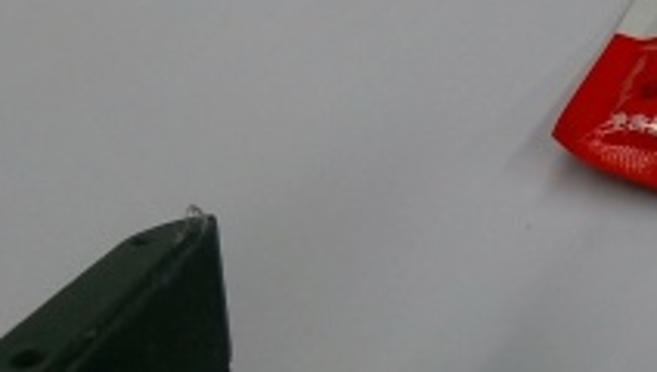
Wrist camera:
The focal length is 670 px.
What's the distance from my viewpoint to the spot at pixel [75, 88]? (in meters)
0.260
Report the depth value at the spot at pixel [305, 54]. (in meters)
0.250
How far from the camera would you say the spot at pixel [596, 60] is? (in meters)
0.210
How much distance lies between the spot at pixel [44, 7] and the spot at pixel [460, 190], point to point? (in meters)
0.196
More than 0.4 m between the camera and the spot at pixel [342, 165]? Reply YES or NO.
NO
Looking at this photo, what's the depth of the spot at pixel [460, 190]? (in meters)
0.198
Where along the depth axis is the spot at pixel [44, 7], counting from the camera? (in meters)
0.297
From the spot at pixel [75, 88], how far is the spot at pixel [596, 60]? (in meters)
0.183
